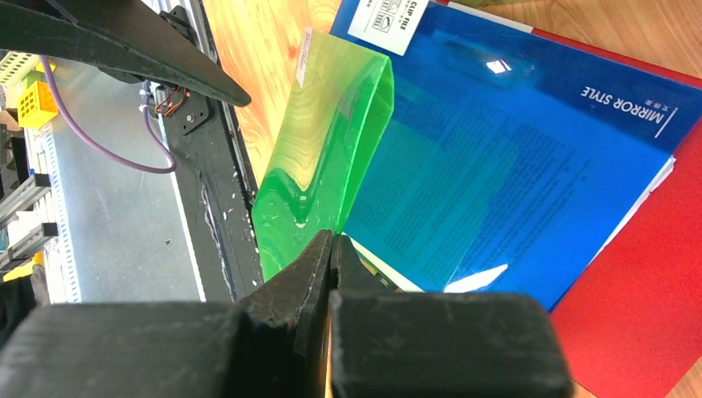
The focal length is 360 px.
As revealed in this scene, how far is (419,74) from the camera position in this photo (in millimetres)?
334

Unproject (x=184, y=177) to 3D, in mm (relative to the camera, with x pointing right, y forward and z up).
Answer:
(-249, 539, 29)

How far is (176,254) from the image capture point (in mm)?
544

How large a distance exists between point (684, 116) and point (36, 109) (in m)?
1.013

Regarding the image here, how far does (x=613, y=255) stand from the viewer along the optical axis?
0.880ft

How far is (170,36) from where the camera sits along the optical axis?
0.182 metres

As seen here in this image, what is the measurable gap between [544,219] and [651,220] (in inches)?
2.74

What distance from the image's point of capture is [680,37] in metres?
0.268

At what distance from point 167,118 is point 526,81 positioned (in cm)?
51.2

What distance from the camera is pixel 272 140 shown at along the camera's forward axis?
0.460 metres

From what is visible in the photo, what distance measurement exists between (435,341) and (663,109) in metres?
0.311

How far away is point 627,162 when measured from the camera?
258 millimetres

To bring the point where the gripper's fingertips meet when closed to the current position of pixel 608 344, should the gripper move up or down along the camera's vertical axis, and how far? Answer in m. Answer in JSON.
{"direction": "down", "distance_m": 0.095}

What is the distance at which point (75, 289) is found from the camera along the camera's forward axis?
2.269 feet

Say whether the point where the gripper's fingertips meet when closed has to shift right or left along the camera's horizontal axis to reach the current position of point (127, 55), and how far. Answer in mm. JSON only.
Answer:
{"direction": "left", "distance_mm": 90}

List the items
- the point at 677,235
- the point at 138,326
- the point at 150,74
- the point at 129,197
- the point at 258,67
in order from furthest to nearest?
the point at 129,197 → the point at 258,67 → the point at 677,235 → the point at 150,74 → the point at 138,326

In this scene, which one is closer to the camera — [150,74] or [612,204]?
[150,74]

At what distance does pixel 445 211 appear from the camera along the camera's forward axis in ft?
1.067

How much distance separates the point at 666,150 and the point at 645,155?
1.2cm

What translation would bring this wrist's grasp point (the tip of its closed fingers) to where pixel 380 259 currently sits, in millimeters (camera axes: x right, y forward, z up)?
(39, 209, -45)

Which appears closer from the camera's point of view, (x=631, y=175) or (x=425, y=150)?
(x=631, y=175)

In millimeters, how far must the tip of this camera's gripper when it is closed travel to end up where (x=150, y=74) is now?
114

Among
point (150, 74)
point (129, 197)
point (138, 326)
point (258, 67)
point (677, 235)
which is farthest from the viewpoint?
point (129, 197)

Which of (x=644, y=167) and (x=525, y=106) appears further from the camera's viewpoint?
(x=525, y=106)

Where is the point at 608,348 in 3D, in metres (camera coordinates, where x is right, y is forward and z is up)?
(0.201, 0.271, -0.117)

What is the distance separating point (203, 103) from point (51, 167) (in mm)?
490

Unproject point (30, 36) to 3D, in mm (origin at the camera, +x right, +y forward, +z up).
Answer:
(-117, 130, 59)
